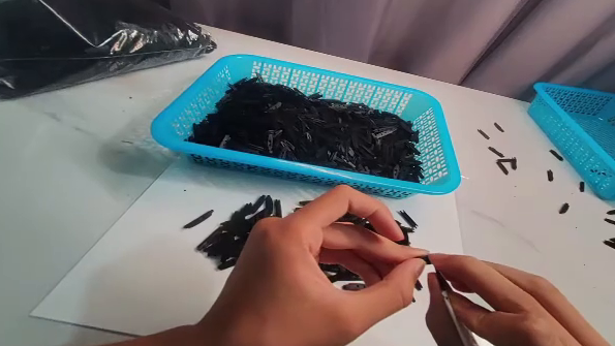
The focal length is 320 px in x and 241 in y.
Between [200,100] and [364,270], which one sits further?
[200,100]

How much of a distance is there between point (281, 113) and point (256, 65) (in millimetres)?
116

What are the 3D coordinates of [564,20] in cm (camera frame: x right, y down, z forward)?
(36.5, -28.3, 37.1)

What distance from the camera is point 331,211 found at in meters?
0.175

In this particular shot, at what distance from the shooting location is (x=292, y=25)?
50.8 cm

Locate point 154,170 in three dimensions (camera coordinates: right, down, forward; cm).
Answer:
(-14.0, -0.6, 32.4)

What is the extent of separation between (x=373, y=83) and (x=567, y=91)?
1.184 feet

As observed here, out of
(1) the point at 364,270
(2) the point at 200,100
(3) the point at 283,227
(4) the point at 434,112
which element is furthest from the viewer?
(4) the point at 434,112

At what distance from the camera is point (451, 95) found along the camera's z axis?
504 millimetres

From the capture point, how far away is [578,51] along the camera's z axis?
0.414 m

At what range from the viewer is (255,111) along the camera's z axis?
350 mm

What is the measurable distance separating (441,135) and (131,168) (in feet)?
1.018

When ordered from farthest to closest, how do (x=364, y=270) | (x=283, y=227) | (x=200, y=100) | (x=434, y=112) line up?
(x=434, y=112), (x=200, y=100), (x=364, y=270), (x=283, y=227)

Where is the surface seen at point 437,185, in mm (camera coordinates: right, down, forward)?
(121, 16, 297)

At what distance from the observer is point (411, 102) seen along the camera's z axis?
1.318 ft

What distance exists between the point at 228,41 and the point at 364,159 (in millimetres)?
374

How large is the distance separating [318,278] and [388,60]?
0.539m

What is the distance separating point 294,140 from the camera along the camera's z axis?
30.9 centimetres

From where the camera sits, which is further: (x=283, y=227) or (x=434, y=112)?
(x=434, y=112)

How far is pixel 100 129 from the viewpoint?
1.142ft

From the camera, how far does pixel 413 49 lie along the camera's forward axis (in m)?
0.508

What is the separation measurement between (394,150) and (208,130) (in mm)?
194
